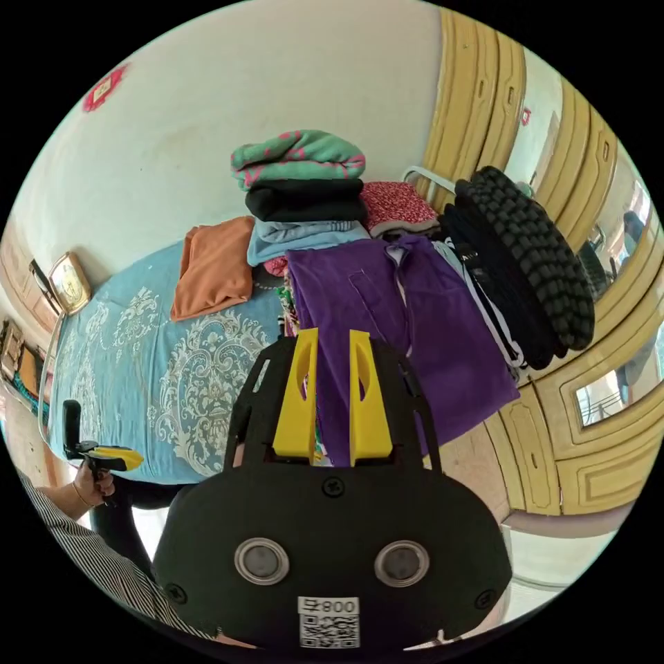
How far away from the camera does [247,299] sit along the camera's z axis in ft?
1.86

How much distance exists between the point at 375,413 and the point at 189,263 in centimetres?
84.0

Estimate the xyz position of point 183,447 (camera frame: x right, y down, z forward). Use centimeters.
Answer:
(-37.6, 26.8, 34.9)

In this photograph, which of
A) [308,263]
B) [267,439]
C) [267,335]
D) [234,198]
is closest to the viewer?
[267,439]

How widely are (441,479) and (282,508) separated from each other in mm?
47

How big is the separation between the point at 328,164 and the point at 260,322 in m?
0.50

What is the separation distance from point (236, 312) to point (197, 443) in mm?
392

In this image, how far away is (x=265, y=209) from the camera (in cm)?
42.9

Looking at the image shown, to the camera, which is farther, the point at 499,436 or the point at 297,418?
the point at 499,436

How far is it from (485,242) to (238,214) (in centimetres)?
104.0

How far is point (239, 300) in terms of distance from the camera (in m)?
0.56

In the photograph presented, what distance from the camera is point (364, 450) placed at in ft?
0.20

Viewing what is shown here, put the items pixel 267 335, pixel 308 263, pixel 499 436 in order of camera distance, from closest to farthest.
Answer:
pixel 308 263 < pixel 267 335 < pixel 499 436

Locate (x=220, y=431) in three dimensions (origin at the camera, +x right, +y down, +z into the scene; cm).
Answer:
(-27.0, 21.8, 38.2)

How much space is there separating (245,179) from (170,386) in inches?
24.34

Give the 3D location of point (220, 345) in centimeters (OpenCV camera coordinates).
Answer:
(-33.4, 2.0, 50.7)

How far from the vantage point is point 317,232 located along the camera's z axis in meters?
0.56

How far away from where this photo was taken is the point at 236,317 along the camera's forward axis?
556 mm

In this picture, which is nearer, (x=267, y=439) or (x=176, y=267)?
(x=267, y=439)

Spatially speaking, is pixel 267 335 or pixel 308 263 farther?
pixel 267 335

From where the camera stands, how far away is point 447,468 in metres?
0.93

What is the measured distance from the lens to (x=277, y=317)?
56.3cm

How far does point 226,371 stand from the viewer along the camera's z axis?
46.8cm
